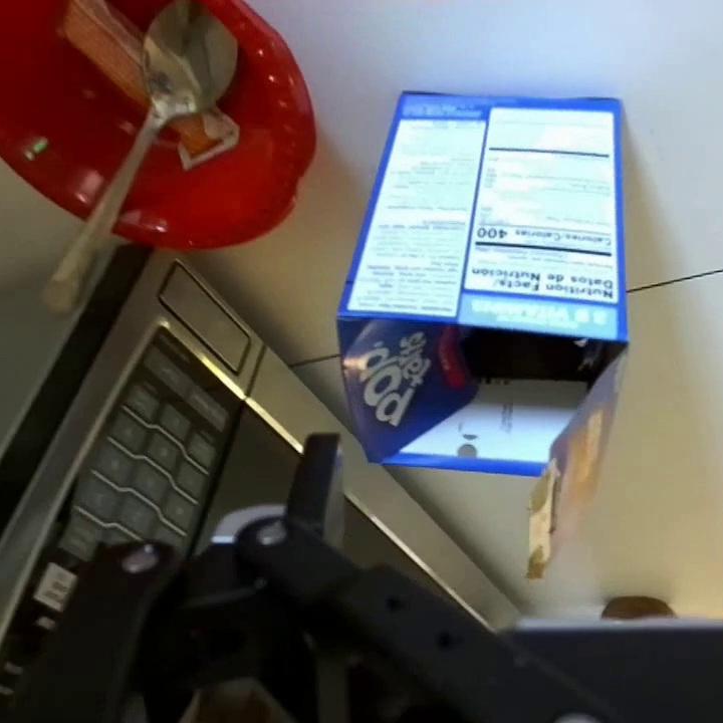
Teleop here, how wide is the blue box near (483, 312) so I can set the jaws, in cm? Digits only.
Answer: 9.3
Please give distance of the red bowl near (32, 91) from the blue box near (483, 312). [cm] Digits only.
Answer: 21.4
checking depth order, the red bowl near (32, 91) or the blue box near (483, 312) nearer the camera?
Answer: blue box
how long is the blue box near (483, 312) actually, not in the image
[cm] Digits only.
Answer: 15.8
